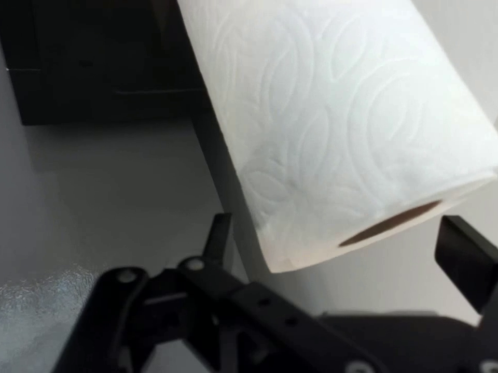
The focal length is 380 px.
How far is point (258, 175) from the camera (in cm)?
14.6
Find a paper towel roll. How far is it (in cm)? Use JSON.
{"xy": [365, 143], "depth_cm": 12.1}
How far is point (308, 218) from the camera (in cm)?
12.9
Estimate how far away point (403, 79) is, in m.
0.13
